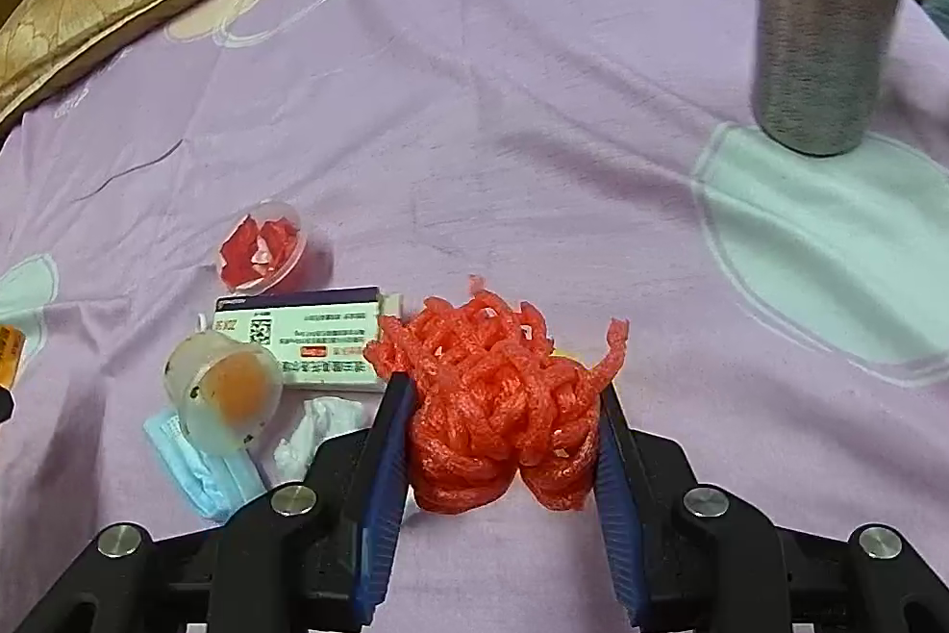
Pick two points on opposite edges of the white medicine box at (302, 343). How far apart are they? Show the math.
Real size: about 4.6 cm
Endpoints: (302, 292), (302, 389)
Apparent size = 389 - 292 = 97 px
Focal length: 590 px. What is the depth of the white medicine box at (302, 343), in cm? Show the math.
Distance = focal length * real size / apparent size = 590 * 4.6 / 97 = 28.0 cm
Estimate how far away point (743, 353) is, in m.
0.23
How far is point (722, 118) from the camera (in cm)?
30.2
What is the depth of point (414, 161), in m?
0.34
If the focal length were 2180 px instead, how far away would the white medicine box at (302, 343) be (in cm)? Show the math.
Distance = focal length * real size / apparent size = 2180 * 4.6 / 97 = 103.4 cm
